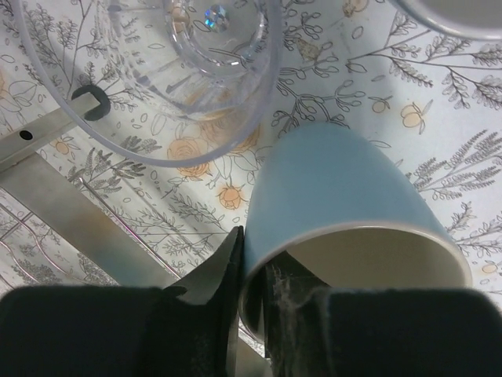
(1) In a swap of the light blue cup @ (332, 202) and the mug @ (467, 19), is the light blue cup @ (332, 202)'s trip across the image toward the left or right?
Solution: Right.
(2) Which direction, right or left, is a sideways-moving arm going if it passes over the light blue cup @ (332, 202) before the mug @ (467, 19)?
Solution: Right.
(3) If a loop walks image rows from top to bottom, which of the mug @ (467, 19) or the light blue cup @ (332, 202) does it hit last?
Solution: The light blue cup.
